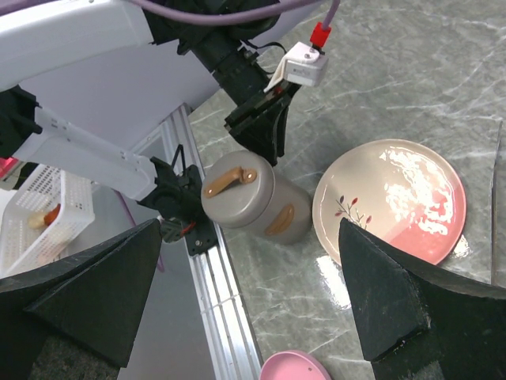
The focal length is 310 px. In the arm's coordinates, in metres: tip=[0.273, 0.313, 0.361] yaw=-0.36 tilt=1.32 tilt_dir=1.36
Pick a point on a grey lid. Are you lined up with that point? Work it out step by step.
Grey lid: pixel (241, 202)
Where the gripper would land if lowered straight down: (389, 288)
Offset right in the image ≈ -0.131 m
Offset up in the image ≈ 0.096 m
Image right, in the arm's axes = (cos(yaw), sin(yaw)) = (cos(-0.36), sin(-0.36)) = (0.936, -0.352)
Image up, in the arm's axes = (-sin(yaw), cos(yaw)) = (0.352, 0.936)
Move = offset right · image right + offset up · image up = -0.131 · (0.936, -0.352) + 0.096 · (0.352, 0.936) = (-0.089, 0.136) m
Goal = tip + move = (0.273, 0.313) + (-0.089, 0.136) = (0.184, 0.449) m
Length of the move = √((-0.089)² + 0.136²) = 0.163 m
Lined up (within 0.02 m)? 0.163 ≥ 0.02, so no
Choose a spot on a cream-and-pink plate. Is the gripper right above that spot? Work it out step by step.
Cream-and-pink plate: pixel (392, 186)
Where the gripper would land if lowered straight down: (389, 288)
Offset right in the image ≈ 0.029 m
Offset up in the image ≈ 0.140 m
Image right, in the arm's axes = (cos(yaw), sin(yaw)) = (cos(-0.36), sin(-0.36)) = (0.936, -0.352)
Image up, in the arm's axes = (-sin(yaw), cos(yaw)) = (0.352, 0.936)
Move = offset right · image right + offset up · image up = 0.029 · (0.936, -0.352) + 0.140 · (0.352, 0.936) = (0.076, 0.121) m
Goal = tip + move = (0.273, 0.313) + (0.076, 0.121) = (0.349, 0.434) m
Length of the move = √(0.076² + 0.121²) = 0.143 m
Lined up (within 0.02 m)? 0.143 ≥ 0.02, so no
